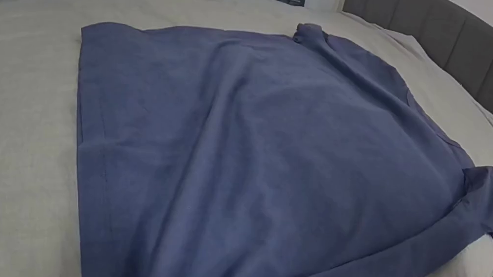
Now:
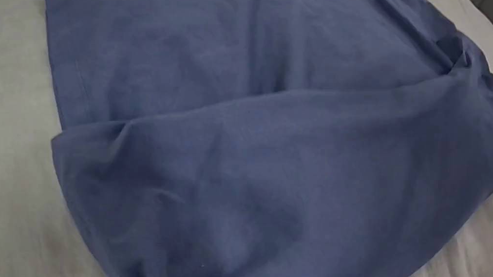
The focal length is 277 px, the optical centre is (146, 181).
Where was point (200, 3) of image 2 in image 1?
[182, 51]
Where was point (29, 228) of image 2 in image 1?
[50, 142]
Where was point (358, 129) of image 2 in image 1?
[280, 119]
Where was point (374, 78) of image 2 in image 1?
[304, 98]
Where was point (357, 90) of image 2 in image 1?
[286, 101]
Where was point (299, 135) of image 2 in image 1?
[233, 115]
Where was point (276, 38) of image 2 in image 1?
[229, 72]
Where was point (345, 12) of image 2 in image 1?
[293, 63]
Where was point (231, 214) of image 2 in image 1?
[180, 145]
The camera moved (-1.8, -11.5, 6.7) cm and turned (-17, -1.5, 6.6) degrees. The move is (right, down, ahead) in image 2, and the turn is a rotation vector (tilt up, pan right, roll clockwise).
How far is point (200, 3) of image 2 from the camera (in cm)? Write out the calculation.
In image 1: (182, 51)
Lens distortion: too large to triangulate
Depth ≈ 21.6 cm
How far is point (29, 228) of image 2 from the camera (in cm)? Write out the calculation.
In image 1: (50, 142)
Lens distortion: too large to triangulate
Depth ≈ 14.6 cm
